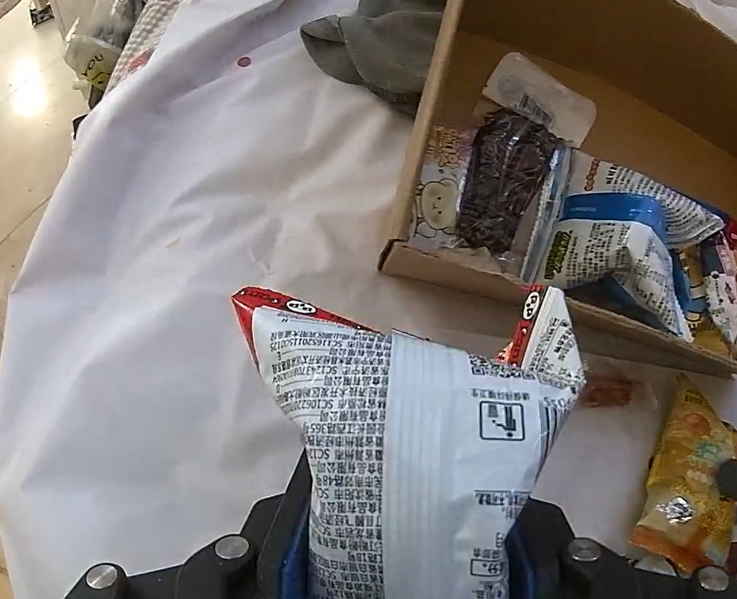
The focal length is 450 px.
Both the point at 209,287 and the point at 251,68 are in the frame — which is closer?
the point at 209,287

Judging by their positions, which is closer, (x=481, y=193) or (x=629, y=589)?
(x=629, y=589)

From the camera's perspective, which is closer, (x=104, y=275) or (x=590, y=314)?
(x=590, y=314)

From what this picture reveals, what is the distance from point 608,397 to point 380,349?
196 millimetres

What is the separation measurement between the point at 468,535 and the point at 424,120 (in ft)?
0.454

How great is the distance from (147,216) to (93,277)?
4.8 centimetres

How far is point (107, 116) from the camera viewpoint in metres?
0.235

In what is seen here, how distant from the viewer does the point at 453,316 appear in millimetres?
233

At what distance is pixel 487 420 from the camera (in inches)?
3.14

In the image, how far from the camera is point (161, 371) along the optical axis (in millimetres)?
200

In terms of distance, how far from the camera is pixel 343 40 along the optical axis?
271mm

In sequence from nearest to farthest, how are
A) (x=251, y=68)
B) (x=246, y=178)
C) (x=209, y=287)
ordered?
(x=209, y=287)
(x=246, y=178)
(x=251, y=68)

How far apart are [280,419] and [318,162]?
153mm

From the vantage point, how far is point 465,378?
0.085 m

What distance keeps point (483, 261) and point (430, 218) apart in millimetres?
37

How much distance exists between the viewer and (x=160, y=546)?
169 mm

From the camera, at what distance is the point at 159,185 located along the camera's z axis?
0.251 m

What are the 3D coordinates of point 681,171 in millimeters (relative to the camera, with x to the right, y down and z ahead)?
(220, -99, 257)

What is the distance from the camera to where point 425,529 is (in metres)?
0.071

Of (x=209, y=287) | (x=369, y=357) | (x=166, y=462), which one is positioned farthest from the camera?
(x=209, y=287)

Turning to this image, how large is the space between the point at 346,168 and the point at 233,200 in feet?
0.228

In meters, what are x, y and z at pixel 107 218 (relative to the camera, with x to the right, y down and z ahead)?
(-0.160, -0.053, 0.241)

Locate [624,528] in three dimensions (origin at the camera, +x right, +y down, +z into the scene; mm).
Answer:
(140, 123, 195)
